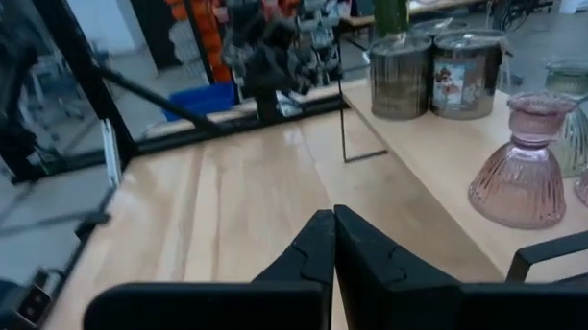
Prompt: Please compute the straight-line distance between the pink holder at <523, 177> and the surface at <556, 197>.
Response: Around 3.1 centimeters.

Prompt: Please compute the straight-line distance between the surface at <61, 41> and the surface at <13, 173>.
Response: Around 36.4 centimeters.

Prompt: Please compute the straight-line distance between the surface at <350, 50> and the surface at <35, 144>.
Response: Around 310.3 centimeters.

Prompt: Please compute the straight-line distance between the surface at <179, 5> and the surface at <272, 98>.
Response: Around 226.9 centimeters.

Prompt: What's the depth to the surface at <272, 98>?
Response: Around 77.2 centimeters.

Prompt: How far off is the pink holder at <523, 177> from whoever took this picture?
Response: Around 23.4 centimeters.

